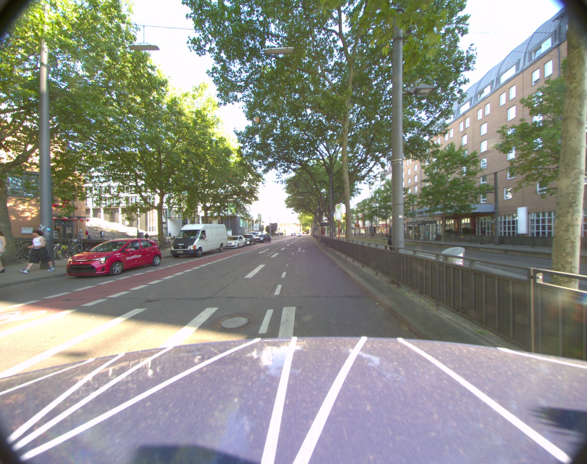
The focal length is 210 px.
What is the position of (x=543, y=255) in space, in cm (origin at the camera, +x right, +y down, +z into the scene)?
(1391, 117, 1154)

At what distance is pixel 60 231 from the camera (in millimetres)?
33093

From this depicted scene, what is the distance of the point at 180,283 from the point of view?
7.35 meters

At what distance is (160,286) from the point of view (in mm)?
6931

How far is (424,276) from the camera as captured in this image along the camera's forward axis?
3.75 meters

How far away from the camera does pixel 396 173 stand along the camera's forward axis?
515 centimetres

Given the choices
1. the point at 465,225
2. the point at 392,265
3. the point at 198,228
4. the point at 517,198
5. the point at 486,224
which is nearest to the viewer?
the point at 392,265

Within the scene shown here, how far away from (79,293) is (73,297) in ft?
1.99

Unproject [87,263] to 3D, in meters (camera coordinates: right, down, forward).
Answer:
(-7.80, 1.08, 7.77)

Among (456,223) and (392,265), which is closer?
(392,265)

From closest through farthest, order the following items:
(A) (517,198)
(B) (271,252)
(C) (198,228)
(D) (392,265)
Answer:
1. (D) (392,265)
2. (C) (198,228)
3. (B) (271,252)
4. (A) (517,198)

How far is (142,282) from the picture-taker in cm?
769

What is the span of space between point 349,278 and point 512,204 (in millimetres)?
36461

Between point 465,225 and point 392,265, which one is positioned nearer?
point 392,265

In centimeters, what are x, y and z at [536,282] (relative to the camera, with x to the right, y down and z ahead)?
(791, 159, 675)

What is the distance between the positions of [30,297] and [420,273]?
10.5 meters

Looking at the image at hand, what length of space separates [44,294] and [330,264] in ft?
33.8

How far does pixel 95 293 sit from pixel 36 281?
384 cm

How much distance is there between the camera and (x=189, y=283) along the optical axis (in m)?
7.29

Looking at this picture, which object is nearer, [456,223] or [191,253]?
[191,253]

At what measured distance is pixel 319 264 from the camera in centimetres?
1036

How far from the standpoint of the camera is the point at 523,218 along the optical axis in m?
27.2

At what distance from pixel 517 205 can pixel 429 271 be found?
3746 centimetres
